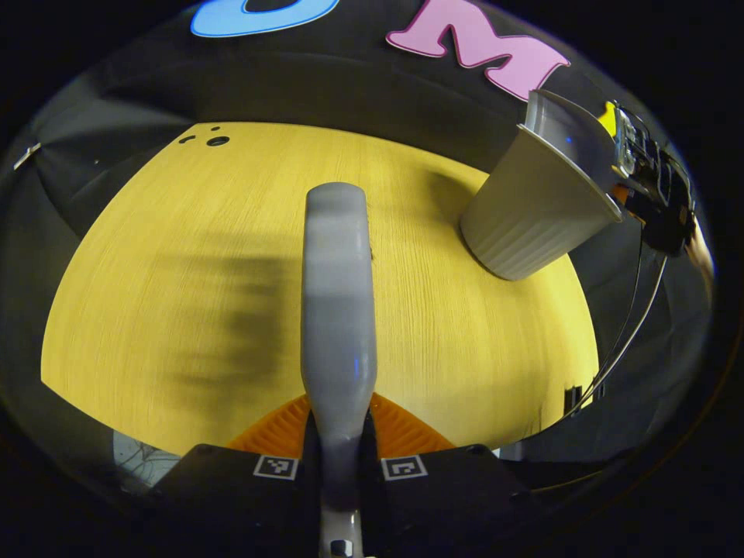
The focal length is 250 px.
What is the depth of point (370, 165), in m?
0.447
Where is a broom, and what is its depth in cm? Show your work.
Pixel: (336, 294)
Opposite edges: (301, 370), (377, 370)
Apparent size = 377 - 301 = 76 px
True size ≈ 3.2 cm
Depth = focal length · true size / apparent size = 250 · 3.2 / 76 = 10.5 cm
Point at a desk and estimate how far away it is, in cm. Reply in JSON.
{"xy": [171, 232], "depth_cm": 29.0}
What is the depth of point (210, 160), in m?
0.382
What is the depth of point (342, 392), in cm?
9.2
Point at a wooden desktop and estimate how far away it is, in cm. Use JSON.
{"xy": [194, 256], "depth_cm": 28.1}
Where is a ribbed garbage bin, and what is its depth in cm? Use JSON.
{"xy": [532, 221], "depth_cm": 25.8}
